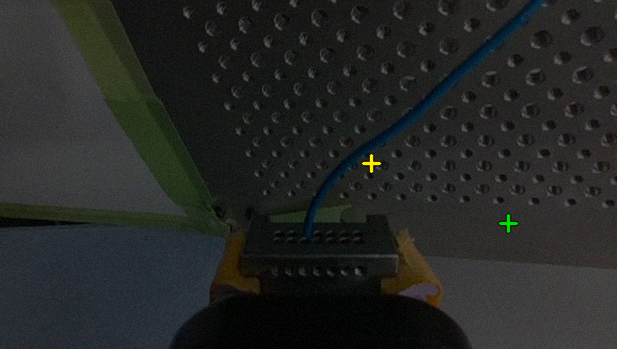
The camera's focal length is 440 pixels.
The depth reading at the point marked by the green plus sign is 29.7 cm.
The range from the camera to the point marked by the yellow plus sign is 28.6 cm.
